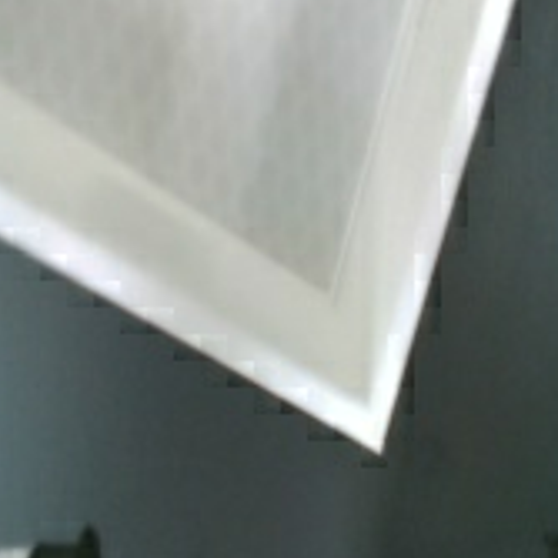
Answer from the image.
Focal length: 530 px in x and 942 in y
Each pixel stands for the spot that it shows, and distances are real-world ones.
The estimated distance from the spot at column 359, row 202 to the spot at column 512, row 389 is 6.0 centimetres.
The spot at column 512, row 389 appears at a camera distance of 16.0 centimetres.
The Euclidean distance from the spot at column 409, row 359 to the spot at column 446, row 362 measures 1.1 centimetres.
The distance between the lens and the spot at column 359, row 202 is 14.3 centimetres.
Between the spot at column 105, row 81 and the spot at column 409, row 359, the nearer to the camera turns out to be the spot at column 105, row 81.
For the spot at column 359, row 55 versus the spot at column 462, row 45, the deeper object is the spot at column 359, row 55.
